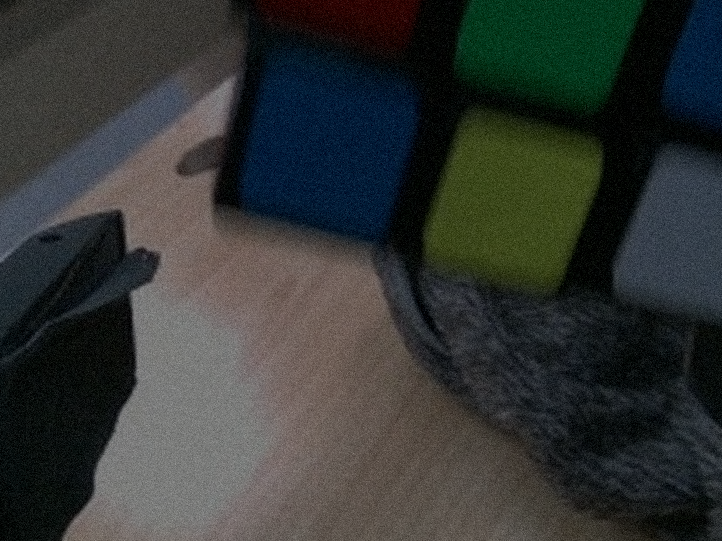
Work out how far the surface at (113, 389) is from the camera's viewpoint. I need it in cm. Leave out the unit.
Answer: 11.1
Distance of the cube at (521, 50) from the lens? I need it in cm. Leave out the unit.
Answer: 6.3
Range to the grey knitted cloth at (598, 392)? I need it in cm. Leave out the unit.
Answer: 18.8
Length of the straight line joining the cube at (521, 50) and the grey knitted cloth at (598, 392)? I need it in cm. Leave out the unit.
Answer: 14.1
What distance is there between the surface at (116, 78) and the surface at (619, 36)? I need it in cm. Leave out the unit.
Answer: 175.8
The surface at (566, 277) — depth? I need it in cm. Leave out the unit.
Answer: 7.3
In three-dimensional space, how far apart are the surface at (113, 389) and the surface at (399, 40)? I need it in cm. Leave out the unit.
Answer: 7.2
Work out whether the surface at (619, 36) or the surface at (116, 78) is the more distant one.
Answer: surface at (116, 78)
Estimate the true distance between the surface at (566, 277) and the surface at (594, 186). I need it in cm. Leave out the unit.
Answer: 0.9
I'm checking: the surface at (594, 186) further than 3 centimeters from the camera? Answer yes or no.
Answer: Yes.
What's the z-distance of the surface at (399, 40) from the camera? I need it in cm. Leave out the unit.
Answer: 6.3
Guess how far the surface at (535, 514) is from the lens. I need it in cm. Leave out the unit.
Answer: 21.3
